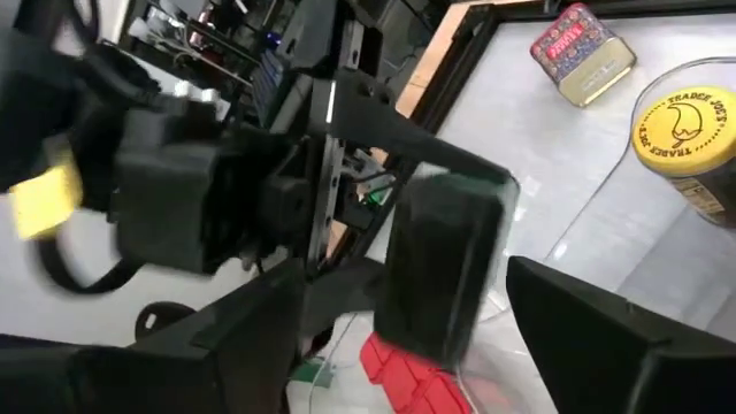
Input: What is the distance between the camera and the red tin seen at <581, 46>?
Output: 14.1 in
Input: How long is the red tin seen at <581, 46> physically?
Output: 3.6 in
